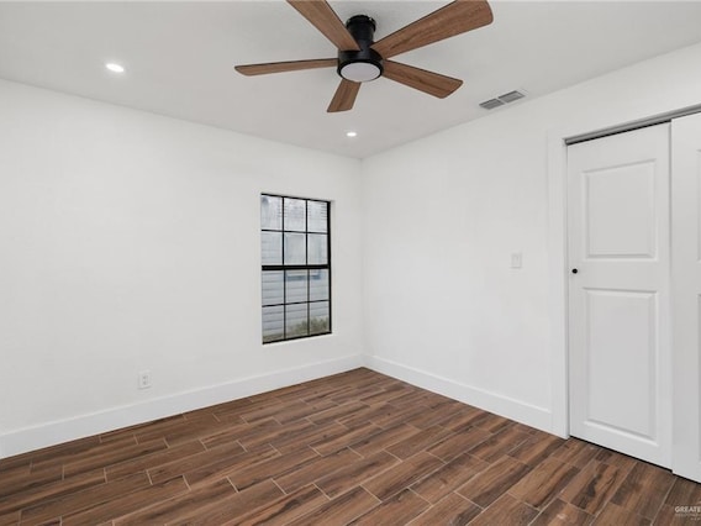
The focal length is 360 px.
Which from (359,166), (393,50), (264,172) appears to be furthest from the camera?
(359,166)

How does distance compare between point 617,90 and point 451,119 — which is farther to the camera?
point 451,119

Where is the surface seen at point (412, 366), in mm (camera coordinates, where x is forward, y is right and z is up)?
(3815, 654, -1085)

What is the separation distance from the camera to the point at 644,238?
2331 mm

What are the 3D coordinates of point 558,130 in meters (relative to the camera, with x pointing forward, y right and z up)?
(2.65, 1.52, 0.97)

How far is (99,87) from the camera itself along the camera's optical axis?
2.56 meters

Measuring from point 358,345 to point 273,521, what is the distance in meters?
2.65

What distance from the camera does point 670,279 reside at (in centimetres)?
222

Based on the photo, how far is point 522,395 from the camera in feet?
9.46

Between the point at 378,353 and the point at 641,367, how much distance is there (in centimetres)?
248

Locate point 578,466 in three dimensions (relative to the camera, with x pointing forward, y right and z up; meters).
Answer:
(2.28, 1.43, -1.28)

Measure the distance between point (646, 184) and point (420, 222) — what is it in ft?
6.03

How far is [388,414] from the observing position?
121 inches

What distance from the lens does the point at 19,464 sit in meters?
2.33

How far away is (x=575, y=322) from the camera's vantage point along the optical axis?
2.64m

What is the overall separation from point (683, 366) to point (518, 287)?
3.50 ft

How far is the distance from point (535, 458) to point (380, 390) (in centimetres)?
154

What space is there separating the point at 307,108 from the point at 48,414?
2.96 metres

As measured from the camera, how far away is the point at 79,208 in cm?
270

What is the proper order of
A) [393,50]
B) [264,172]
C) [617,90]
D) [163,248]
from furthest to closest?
[264,172]
[163,248]
[617,90]
[393,50]

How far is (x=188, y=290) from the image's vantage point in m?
3.18

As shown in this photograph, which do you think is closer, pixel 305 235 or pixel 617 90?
pixel 617 90

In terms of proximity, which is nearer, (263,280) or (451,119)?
(451,119)
